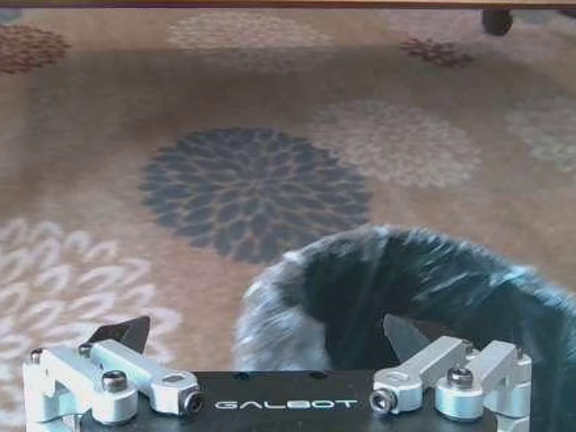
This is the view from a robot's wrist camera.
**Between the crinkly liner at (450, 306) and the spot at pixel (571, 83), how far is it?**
About 50.3 inches

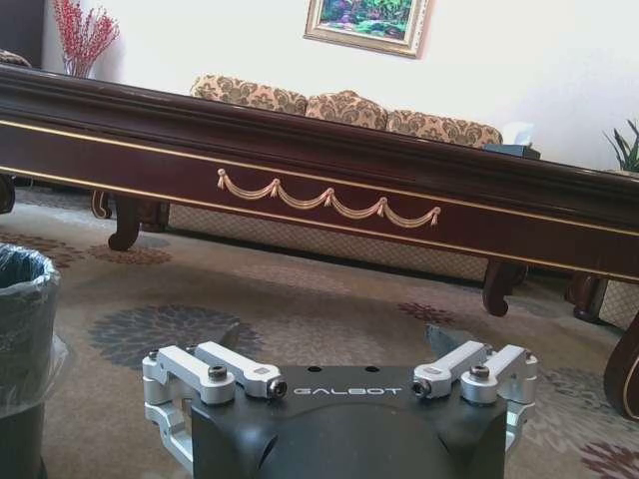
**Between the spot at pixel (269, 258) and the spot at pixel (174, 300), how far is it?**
About 30.5 inches

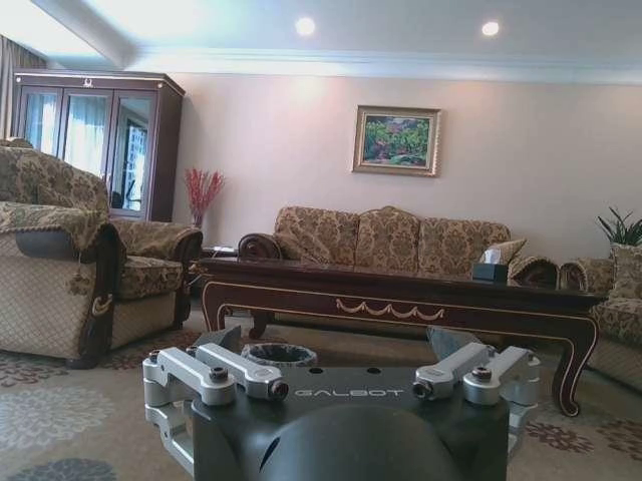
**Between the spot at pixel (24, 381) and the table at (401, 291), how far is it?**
About 59.4 inches

